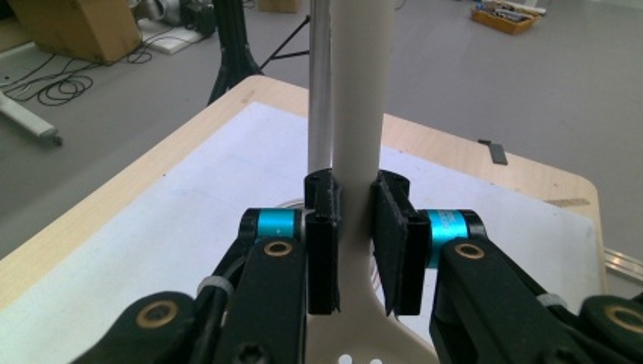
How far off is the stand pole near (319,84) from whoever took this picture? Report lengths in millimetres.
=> It's roughly 198 mm from the lens.
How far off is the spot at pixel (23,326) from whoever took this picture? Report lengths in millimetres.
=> It's roughly 289 mm from the lens.
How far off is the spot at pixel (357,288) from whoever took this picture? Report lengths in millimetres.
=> It's roughly 104 mm from the lens.
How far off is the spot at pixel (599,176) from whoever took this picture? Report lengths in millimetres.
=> It's roughly 1422 mm from the lens.
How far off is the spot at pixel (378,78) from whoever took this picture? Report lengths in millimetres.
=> It's roughly 83 mm from the lens.
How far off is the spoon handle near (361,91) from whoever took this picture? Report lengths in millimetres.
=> It's roughly 84 mm from the lens.
